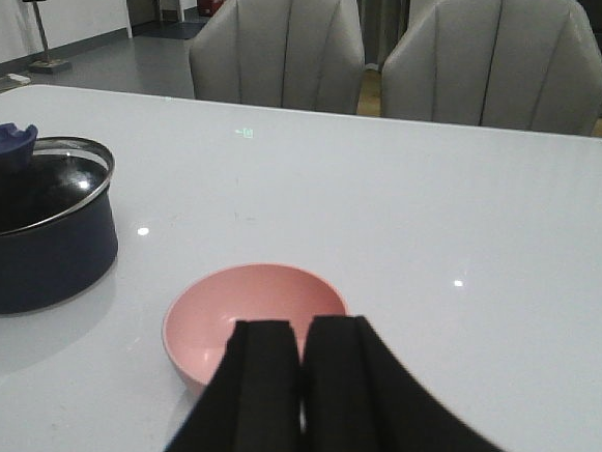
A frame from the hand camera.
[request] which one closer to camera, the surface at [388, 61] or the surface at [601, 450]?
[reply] surface at [601, 450]
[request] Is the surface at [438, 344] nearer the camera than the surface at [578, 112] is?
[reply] Yes
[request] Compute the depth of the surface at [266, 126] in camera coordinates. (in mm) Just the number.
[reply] 863
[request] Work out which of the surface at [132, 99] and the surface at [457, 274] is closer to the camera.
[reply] surface at [457, 274]
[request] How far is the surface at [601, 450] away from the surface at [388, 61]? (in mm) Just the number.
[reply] 986
